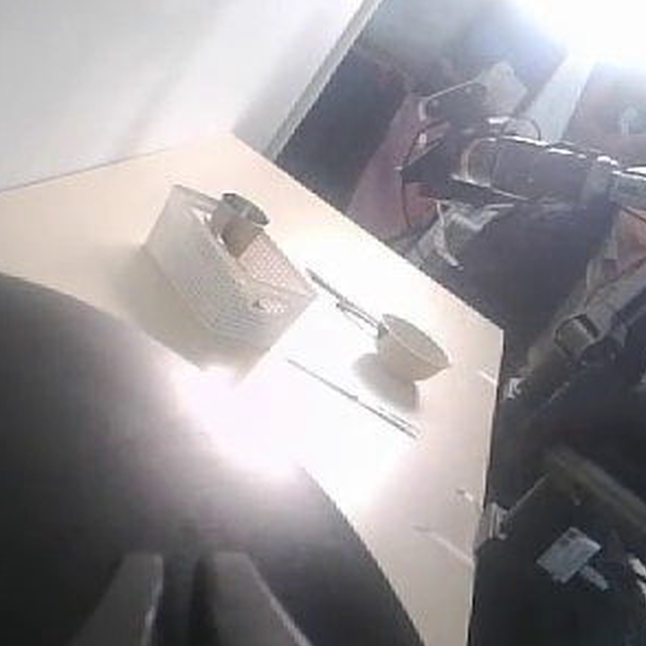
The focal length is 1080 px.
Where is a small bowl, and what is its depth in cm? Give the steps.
Location: (411, 346)
Edges: (377, 331), (439, 373)
Span in the image = √((439 − 377)² + (373 − 331)²) = 75 px
Actual span ≈ 9.5 cm
Depth = focal length × actual span / span in the image = 1080 × 9.5 / 75 = 136.8 cm
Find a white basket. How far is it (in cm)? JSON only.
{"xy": [225, 262], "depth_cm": 117.6}
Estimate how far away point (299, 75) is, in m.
2.02
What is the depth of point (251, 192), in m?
1.75
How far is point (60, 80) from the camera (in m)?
1.13
